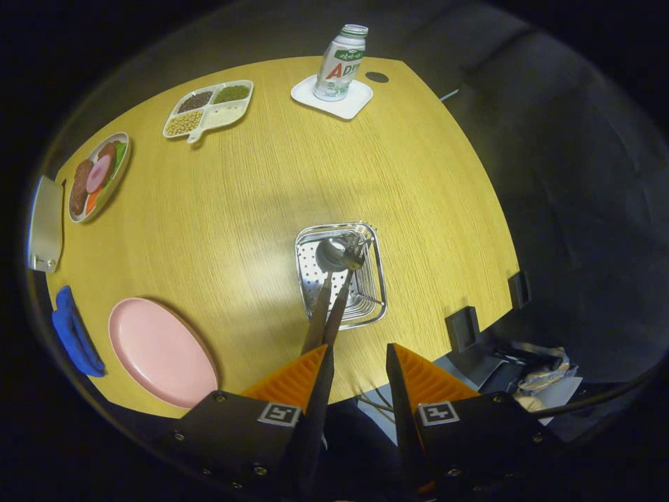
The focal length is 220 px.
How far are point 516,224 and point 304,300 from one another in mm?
782

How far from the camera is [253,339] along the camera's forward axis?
0.268 meters

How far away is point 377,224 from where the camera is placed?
0.329 metres

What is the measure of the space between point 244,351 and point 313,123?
0.431 metres

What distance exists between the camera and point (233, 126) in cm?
30.8

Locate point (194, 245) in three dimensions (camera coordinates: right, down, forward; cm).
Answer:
(-20.0, -0.9, 27.3)

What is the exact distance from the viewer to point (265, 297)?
0.927 ft

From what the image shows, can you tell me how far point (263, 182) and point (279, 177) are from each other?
2.6 centimetres

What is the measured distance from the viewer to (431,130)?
1.299ft

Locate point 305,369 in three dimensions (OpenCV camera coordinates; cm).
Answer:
(-1.8, 7.5, 10.8)

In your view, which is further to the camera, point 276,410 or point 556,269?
point 556,269

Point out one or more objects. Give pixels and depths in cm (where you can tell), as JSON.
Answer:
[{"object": "wire cutlery holder", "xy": [340, 273]}, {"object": "wooden tabletop", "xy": [247, 209], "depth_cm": 29.6}, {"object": "pink plate", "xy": [159, 352]}]

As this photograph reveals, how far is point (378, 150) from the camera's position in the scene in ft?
1.162

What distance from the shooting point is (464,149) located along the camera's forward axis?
0.409 metres

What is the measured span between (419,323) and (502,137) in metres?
0.687

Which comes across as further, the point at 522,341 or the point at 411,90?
the point at 522,341

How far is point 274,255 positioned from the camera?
29.4 centimetres

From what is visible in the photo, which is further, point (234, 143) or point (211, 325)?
point (234, 143)
